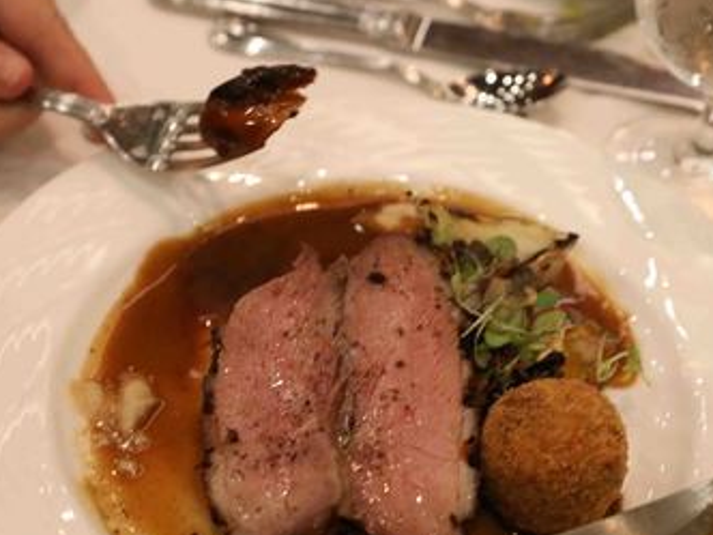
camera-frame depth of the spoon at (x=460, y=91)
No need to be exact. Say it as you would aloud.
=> seventy-four centimetres
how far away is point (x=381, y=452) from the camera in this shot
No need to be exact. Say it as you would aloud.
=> sixty centimetres
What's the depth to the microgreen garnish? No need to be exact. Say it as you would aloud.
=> sixty-four centimetres
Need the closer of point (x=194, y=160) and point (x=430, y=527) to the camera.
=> point (x=430, y=527)
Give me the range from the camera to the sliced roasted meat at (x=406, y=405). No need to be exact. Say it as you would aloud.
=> sixty-two centimetres
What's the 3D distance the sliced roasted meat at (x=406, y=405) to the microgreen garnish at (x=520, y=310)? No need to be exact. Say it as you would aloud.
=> six centimetres
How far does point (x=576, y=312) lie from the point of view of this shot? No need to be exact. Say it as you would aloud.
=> sixty-six centimetres
